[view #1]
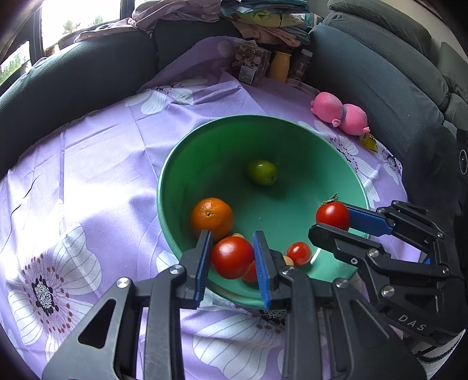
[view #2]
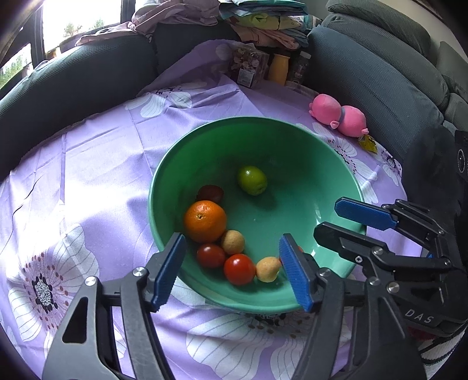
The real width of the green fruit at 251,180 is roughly 0.042 m.
